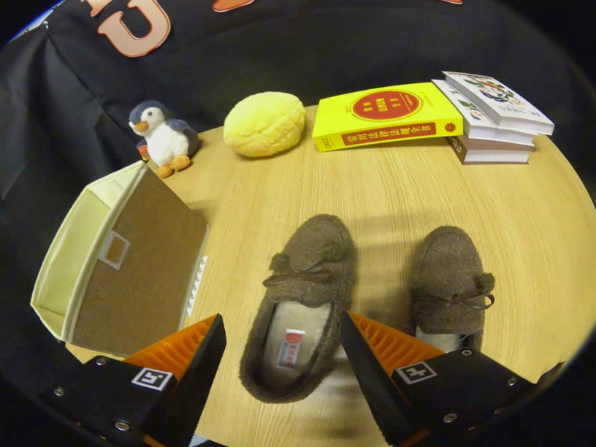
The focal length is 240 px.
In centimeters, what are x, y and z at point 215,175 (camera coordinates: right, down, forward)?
(-17.6, -11.8, 48.3)

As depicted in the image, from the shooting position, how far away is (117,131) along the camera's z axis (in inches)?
28.06

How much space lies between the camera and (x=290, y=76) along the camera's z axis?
0.53 m

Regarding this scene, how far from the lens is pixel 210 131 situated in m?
0.62

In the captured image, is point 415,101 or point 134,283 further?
point 415,101

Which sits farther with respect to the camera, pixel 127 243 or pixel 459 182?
pixel 459 182

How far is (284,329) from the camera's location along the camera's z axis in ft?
0.61

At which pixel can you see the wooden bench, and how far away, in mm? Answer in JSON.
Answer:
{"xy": [391, 182], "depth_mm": 339}

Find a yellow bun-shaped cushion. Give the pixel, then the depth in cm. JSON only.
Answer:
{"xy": [264, 124], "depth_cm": 38.2}

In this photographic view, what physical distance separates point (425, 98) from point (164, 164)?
0.61m

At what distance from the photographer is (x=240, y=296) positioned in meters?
0.29

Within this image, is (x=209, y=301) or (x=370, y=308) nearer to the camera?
(x=370, y=308)

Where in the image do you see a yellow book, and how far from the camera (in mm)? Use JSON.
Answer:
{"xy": [386, 116], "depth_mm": 354}

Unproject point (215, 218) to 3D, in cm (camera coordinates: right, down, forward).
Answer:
(-14.3, -0.9, 39.9)

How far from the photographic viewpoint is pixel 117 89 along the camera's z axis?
59.5 cm

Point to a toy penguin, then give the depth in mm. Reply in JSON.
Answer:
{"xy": [162, 137], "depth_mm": 476}

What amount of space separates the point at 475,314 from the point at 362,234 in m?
0.19

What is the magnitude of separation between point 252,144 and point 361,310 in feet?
1.17

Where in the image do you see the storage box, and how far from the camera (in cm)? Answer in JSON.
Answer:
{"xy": [120, 262], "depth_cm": 21.1}

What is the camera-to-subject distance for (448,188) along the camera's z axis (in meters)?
0.30

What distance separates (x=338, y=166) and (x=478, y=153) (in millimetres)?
248

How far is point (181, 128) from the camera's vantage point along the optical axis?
0.48m
